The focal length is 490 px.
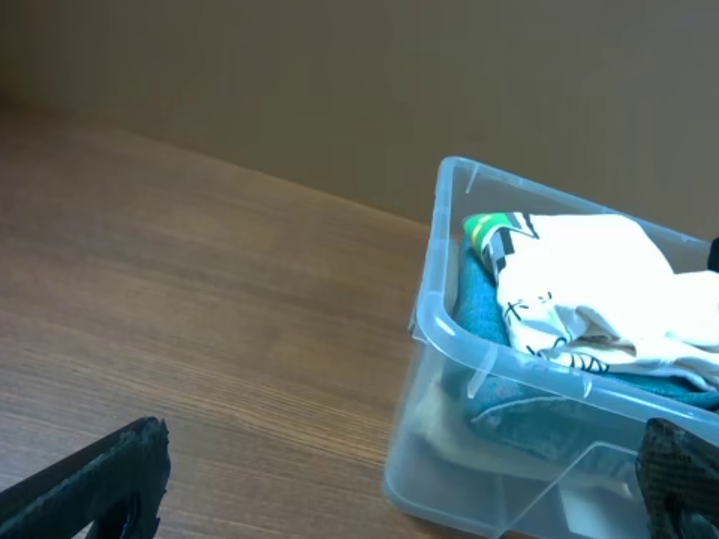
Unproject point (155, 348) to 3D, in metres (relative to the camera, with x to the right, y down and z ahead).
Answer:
(-0.135, 0.053, 0.338)

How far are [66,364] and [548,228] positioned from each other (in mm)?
320

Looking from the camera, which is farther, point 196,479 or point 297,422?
point 297,422

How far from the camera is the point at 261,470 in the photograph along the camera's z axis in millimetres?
277

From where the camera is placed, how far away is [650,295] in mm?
249

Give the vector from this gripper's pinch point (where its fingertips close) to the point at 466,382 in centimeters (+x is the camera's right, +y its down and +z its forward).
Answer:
(3.9, 1.6, 11.6)

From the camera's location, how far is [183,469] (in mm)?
267

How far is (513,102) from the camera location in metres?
0.534

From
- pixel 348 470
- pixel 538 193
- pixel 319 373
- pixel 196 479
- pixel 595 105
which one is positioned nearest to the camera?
pixel 196 479

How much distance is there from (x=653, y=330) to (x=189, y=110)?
56.3 centimetres

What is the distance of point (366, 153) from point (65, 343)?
0.383m

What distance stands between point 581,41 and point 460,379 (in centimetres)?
44.5

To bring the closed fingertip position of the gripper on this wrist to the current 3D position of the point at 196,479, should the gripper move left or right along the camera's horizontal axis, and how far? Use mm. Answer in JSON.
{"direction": "left", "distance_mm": 94}

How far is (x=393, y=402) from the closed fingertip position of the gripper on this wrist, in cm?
25.8

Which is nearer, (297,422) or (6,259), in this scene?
(297,422)

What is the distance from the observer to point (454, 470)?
9.68 inches

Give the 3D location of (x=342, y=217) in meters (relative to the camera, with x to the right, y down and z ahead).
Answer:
(-0.019, -0.061, 0.581)

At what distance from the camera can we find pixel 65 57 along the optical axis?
603 millimetres

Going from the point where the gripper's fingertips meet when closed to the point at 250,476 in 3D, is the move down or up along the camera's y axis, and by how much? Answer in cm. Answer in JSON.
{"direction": "down", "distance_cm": 8.0}

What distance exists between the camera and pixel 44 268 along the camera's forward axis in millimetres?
380

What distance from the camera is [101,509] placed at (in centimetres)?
8.0

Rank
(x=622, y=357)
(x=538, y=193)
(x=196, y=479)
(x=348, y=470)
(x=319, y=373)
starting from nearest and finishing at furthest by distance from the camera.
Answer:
(x=622, y=357)
(x=196, y=479)
(x=348, y=470)
(x=319, y=373)
(x=538, y=193)

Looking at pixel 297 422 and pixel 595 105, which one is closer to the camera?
pixel 297 422

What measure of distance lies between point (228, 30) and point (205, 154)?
5.98 inches

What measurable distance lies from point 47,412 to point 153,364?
0.061 metres

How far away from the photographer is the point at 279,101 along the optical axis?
1.910 ft

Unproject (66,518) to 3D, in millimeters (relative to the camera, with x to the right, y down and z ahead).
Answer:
(-41, 35, 72)
